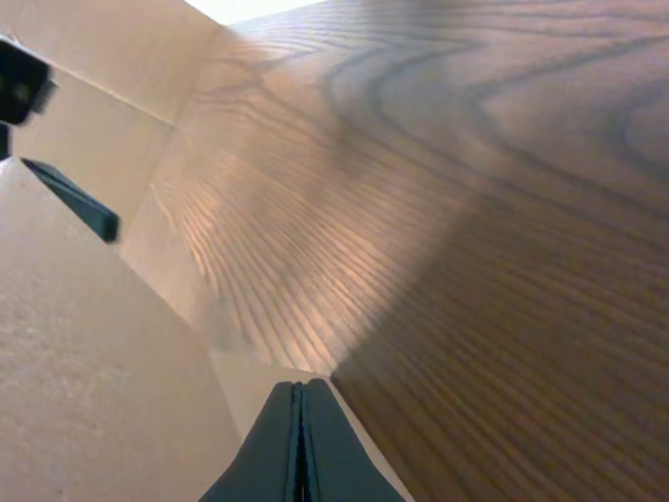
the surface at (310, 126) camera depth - 0.44 m
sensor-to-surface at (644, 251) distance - 0.19 m
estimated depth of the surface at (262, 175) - 0.49 m
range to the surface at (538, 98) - 0.25 m
